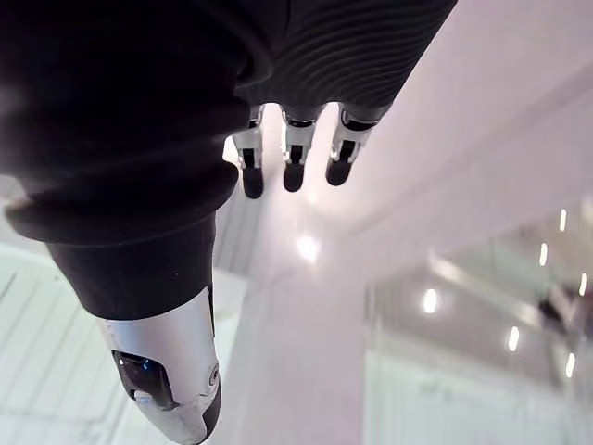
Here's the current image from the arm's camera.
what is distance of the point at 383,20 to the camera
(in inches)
2.8 in.
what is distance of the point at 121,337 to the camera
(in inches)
2.7 in.
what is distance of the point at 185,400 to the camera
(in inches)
3.1 in.
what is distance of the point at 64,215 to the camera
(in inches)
1.9 in.
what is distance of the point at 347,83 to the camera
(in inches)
3.5 in.
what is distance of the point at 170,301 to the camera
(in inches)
2.7 in.
